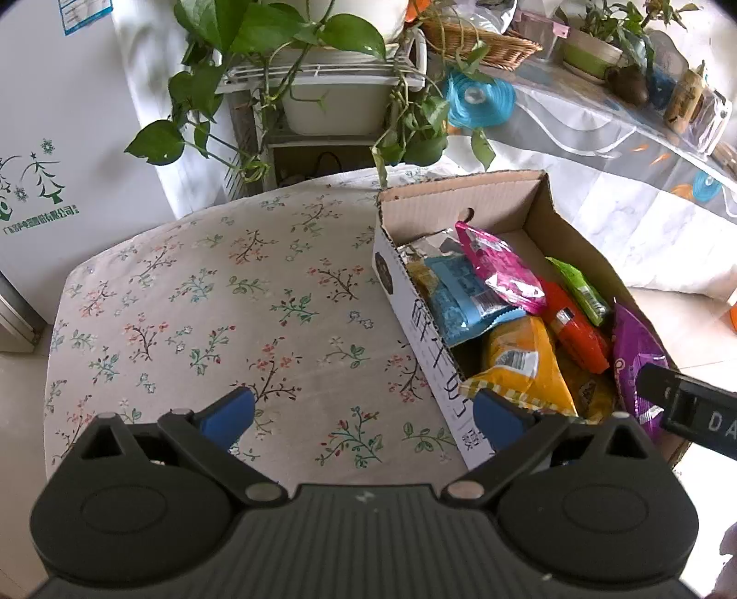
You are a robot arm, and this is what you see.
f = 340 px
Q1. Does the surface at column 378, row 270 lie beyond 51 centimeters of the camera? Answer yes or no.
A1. no

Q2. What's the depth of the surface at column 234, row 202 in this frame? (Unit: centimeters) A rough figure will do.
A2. The surface at column 234, row 202 sits about 40 centimeters away.

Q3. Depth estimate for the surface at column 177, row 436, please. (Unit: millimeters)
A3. The surface at column 177, row 436 sits about 75 millimeters away.

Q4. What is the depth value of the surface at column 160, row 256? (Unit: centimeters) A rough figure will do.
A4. It's roughly 35 centimeters from the lens.

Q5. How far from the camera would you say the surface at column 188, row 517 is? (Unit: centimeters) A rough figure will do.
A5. Around 5 centimeters.

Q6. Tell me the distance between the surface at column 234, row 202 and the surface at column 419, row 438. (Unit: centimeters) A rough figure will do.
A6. My estimate is 35 centimeters.

